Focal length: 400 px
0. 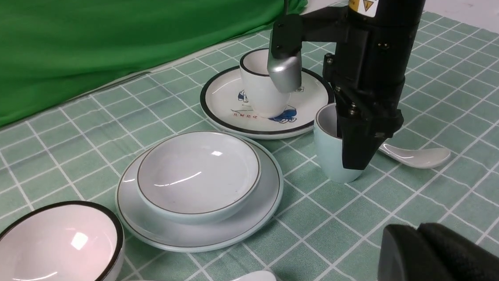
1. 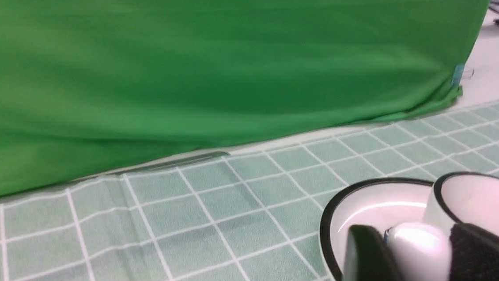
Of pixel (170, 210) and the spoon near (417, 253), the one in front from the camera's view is the spoon near (417, 253).
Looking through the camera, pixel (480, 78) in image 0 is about 630 mm away.
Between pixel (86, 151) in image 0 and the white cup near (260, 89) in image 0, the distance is 238 mm.
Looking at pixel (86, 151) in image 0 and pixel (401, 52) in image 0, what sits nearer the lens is pixel (401, 52) in image 0.
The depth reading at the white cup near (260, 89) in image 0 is 508 mm.
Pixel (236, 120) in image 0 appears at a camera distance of 549 mm.
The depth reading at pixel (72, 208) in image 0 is 373 mm.
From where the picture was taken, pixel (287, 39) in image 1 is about 378 mm away.
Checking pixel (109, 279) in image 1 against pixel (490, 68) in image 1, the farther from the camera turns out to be pixel (490, 68) in image 1.
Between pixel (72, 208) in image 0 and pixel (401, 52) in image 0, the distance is 317 mm.
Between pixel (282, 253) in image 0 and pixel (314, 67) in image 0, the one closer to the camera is pixel (282, 253) in image 0.
